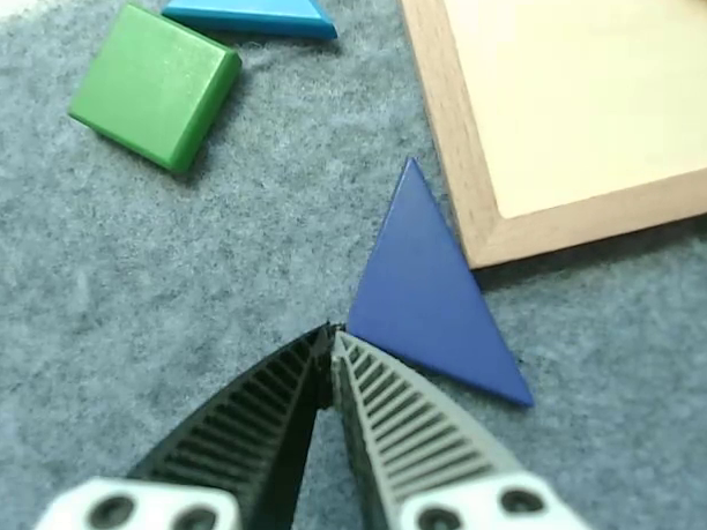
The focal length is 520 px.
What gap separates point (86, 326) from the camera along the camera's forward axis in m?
0.145

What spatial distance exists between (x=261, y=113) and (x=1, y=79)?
0.082m

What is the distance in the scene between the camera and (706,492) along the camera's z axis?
0.120 m

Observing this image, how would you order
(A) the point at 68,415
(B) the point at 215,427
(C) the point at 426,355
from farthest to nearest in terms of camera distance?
(A) the point at 68,415, (C) the point at 426,355, (B) the point at 215,427

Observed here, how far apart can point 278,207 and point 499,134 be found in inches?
2.34

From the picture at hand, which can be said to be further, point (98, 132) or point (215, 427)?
point (98, 132)

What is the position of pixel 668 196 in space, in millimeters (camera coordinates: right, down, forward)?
(71, -15, 119)

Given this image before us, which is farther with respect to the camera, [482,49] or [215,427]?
[482,49]

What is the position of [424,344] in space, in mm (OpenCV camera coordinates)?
(17, 19, 123)

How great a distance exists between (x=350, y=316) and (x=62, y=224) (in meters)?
0.088

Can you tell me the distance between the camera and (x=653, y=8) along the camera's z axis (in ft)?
0.419

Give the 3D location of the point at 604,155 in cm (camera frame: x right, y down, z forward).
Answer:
(6.0, -2.6, 12.7)

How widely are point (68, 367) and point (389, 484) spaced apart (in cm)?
10.6

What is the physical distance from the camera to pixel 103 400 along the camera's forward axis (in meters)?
0.143

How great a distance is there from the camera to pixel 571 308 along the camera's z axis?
0.419ft

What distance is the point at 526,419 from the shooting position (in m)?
0.127

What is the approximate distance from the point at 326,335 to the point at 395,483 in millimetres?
50

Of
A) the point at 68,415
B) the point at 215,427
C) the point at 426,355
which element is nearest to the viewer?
the point at 215,427

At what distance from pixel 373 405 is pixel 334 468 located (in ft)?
0.142

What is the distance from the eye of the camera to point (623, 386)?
125 mm

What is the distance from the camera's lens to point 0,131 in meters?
0.153

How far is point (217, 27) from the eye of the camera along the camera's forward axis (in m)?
0.139

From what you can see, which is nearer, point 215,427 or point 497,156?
point 215,427
